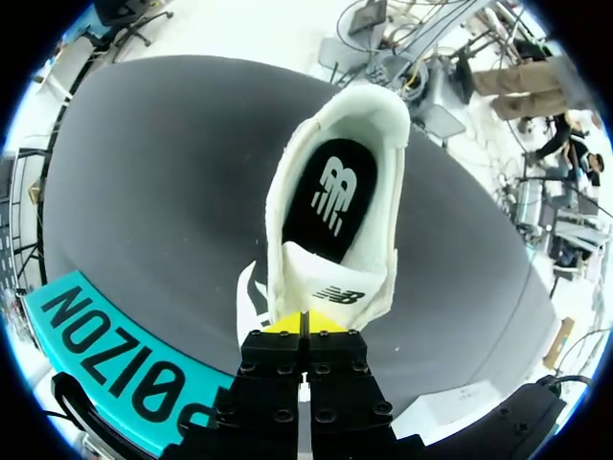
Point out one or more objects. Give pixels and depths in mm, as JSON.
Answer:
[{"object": "tongue", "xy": [330, 288], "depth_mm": 119}, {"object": "dark insole", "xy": [330, 196], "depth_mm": 162}]

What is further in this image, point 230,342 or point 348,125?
point 230,342

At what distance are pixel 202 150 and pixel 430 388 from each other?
0.56 metres

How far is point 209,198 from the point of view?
0.624 ft

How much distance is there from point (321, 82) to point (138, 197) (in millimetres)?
255

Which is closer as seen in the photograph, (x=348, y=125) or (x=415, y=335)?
(x=348, y=125)

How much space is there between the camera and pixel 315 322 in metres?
0.10

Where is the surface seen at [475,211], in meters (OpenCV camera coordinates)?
(0.246, -0.035, 0.218)

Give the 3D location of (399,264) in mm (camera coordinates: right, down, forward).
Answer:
(108, 33, 217)

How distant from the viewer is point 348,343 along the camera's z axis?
0.08 m

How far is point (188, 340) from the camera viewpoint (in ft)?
0.70

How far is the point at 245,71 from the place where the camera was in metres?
0.17

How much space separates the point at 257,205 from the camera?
19.5 cm

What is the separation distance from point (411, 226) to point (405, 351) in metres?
0.19

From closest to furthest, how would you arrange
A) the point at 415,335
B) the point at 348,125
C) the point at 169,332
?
the point at 348,125 → the point at 169,332 → the point at 415,335

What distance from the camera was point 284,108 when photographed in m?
0.18

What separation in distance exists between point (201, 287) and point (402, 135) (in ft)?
0.78

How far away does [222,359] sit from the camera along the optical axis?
0.721 feet
